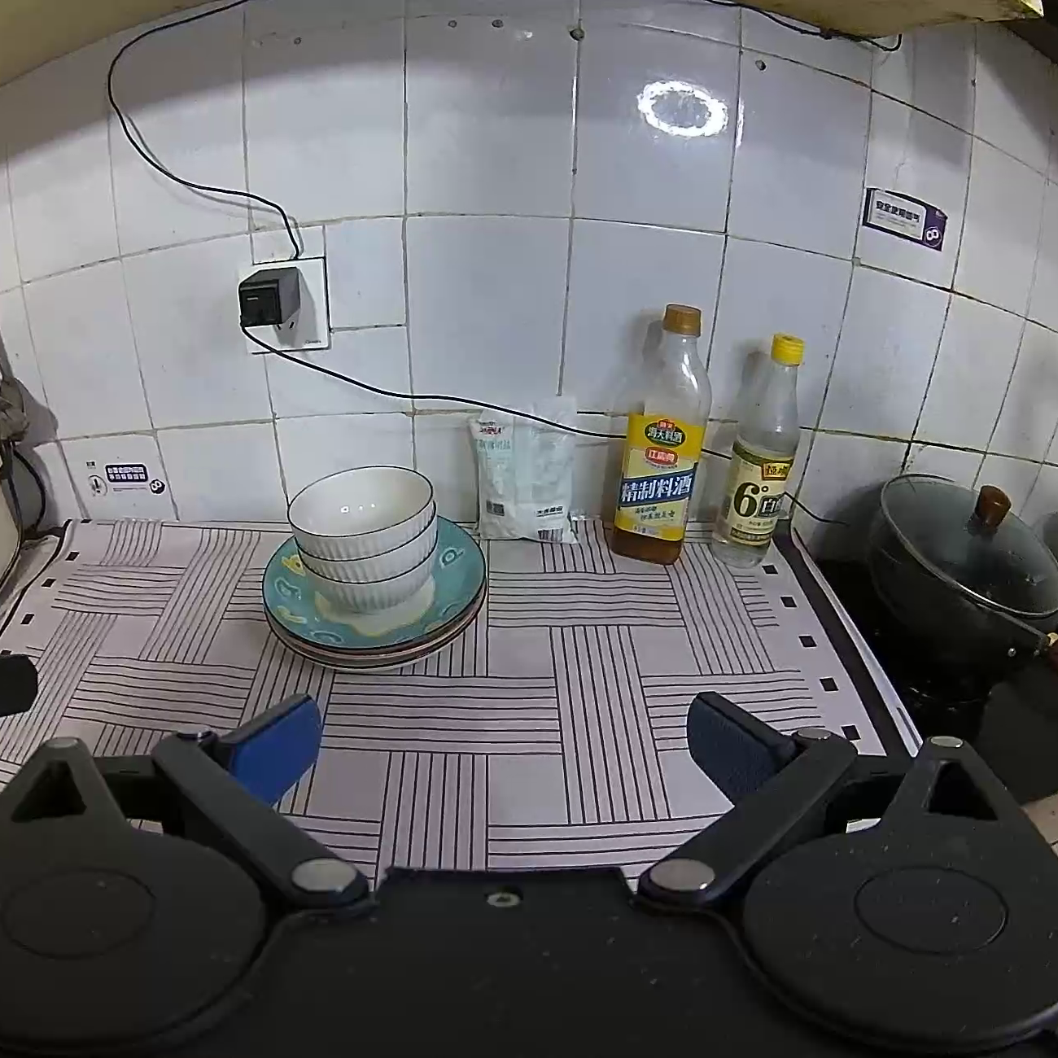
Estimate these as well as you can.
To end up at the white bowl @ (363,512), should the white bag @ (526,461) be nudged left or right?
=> left
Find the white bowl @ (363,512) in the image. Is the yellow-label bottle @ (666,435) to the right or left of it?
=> right
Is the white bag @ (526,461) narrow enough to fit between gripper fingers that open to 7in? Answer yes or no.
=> yes
